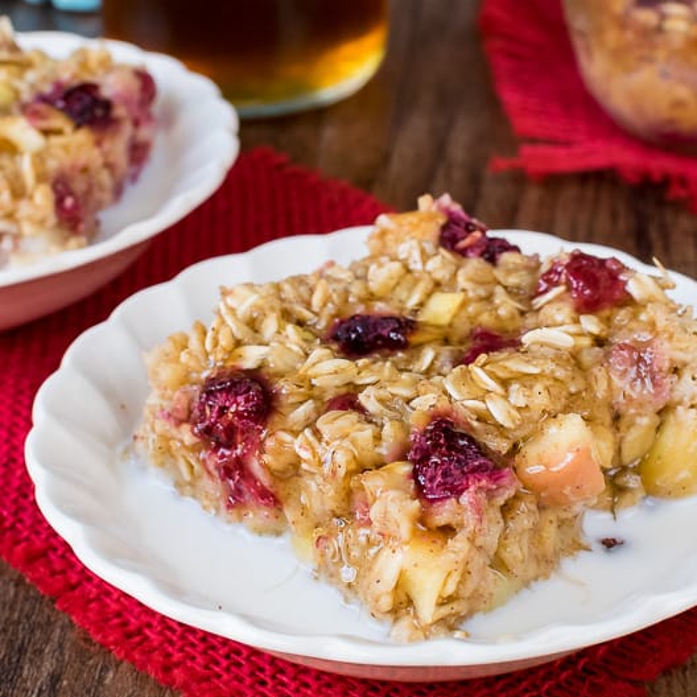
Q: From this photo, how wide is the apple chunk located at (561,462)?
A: Approx. 0.6 in.
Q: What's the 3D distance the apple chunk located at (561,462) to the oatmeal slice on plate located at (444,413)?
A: Approx. 0.9 in.
